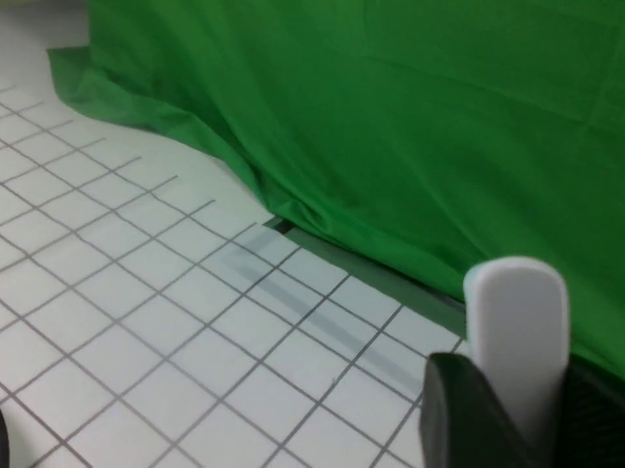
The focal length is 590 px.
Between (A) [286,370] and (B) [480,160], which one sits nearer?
(A) [286,370]

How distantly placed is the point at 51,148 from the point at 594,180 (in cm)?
45.2

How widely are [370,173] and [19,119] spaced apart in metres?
0.352

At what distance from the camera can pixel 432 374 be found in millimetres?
101

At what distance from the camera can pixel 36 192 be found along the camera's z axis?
49.3 cm

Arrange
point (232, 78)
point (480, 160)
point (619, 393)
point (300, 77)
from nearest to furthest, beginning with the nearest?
point (619, 393), point (480, 160), point (300, 77), point (232, 78)

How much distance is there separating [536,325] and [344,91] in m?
0.383

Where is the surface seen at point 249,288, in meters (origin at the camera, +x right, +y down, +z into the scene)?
(-0.047, 0.041, 0.440)

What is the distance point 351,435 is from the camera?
0.359 meters

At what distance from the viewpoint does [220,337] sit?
40.2 cm

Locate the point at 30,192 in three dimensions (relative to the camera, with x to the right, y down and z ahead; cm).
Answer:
(-23.8, -3.5, 49.2)

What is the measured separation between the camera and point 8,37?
2.316 feet

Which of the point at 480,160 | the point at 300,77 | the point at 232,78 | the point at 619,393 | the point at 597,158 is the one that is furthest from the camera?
the point at 232,78

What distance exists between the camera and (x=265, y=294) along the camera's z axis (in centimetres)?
43.8

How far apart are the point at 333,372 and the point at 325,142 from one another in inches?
7.79

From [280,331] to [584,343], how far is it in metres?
0.212

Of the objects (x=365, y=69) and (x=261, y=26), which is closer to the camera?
(x=365, y=69)

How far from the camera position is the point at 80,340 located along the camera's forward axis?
383mm

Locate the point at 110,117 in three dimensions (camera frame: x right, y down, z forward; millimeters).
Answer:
(-203, -117, 589)

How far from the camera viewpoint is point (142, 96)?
592 mm

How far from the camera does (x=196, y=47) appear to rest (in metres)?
0.547

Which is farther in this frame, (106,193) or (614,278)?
(106,193)
